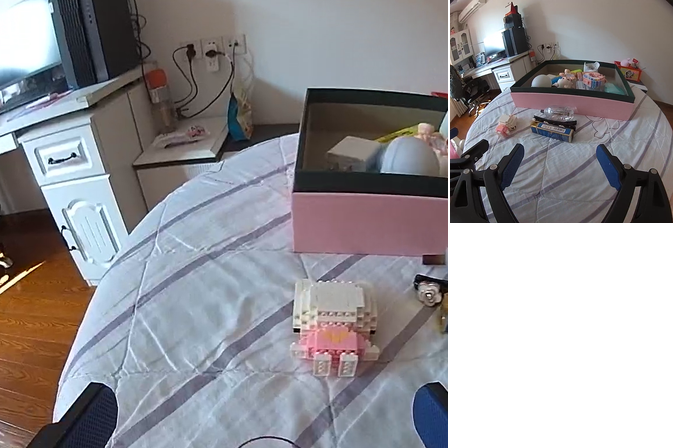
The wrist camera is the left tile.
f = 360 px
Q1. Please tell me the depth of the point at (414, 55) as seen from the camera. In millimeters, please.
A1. 1146 millimeters.

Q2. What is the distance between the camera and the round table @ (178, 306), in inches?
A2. Approximately 8.1 inches.

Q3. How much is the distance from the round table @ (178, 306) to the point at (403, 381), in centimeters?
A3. approx 13.2 centimeters

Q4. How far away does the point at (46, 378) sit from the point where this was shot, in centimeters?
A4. About 102.6 centimeters from the camera.

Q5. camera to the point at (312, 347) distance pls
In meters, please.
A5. Somewhere near 0.156 meters.

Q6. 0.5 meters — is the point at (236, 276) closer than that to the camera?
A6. Yes

